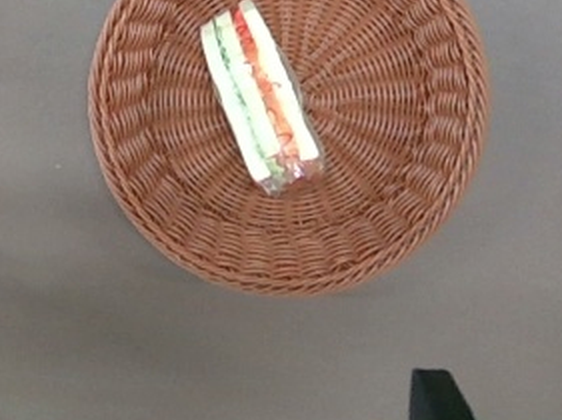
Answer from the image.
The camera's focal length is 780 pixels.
[request] After a horizontal flip (left swapped with right), which half of the image would the part of the basket seen at x=401, y=43 be in, left or right?
[reply] Left
[request] If the camera pans right, will the basket seen at x=401, y=43 drift toward the middle of the frame?
[reply] Yes
[request] If a gripper can open just wide enough to grasp the basket seen at x=401, y=43, can it open wide enough to grasp the sandwich?
[reply] Yes
[request] Is the statement that the basket seen at x=401, y=43 outsizes the sandwich in real life untrue?
[reply] No
